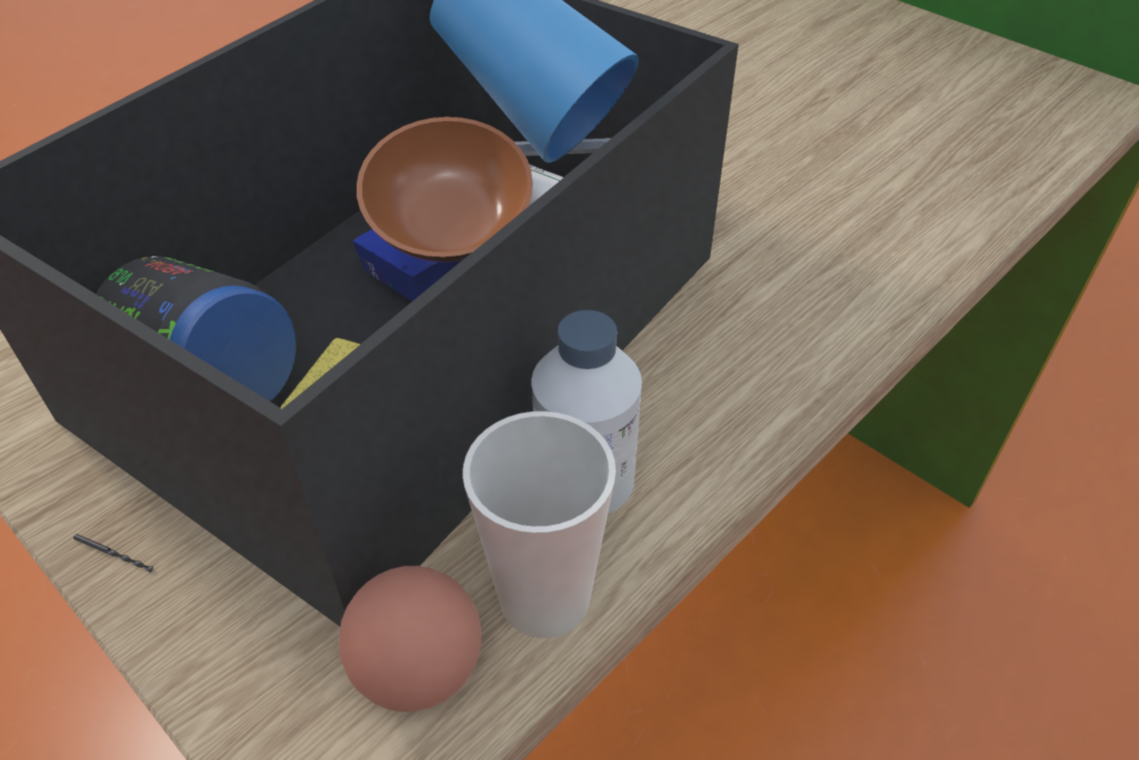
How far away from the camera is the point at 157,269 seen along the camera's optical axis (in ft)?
1.851

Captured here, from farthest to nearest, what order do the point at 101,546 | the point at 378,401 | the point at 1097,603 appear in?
the point at 1097,603 > the point at 101,546 > the point at 378,401

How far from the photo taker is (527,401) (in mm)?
554

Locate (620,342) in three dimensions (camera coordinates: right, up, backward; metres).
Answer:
(0.034, 0.025, -0.635)

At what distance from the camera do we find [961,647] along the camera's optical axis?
3.868ft

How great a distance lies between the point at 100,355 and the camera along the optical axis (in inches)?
18.09

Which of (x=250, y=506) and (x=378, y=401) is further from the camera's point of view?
(x=250, y=506)

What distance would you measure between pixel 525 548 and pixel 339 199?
40.1 cm

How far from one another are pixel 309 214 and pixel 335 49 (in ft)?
0.395

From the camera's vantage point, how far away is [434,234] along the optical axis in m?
0.563

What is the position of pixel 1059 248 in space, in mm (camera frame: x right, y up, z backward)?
(528, 141, -1023)

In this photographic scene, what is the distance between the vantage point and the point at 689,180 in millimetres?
614

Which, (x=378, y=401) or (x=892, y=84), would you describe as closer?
(x=378, y=401)

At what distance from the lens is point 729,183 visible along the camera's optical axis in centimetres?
77.7

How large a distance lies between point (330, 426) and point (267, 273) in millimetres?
329

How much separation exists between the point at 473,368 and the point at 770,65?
57.1 cm

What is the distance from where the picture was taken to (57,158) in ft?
1.713

